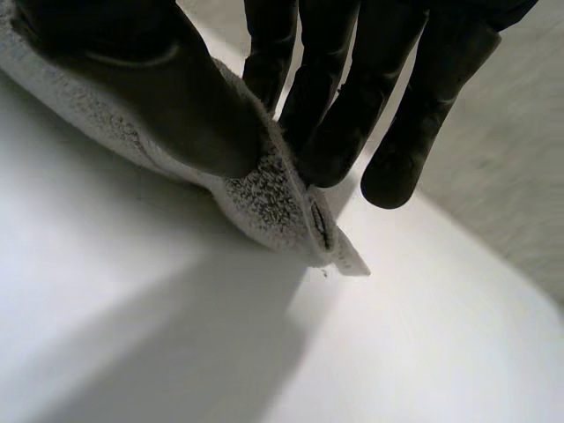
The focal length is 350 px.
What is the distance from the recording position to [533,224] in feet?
1.847

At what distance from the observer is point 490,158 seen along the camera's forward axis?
56.7 centimetres

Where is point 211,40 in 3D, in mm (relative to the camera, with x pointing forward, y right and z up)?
(726, -143, 353)

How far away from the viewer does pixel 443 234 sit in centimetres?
54.4

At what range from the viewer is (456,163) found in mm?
593

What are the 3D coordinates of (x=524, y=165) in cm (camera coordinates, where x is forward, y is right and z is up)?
(54.8, 39.2, 6.9)

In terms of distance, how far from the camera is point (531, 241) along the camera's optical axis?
22.45 inches

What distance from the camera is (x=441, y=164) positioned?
0.605 metres

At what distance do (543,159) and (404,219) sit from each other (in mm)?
241

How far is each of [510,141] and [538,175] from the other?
68 millimetres

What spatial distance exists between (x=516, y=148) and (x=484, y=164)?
50mm

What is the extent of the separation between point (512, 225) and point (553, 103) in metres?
0.196

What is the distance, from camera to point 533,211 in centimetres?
55.8

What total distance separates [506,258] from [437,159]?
0.208 metres

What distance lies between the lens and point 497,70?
0.533 meters

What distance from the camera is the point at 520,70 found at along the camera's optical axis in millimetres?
519

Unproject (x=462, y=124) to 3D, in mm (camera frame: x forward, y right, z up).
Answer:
(574, 305, 140)

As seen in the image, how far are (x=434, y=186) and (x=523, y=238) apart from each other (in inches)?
6.43
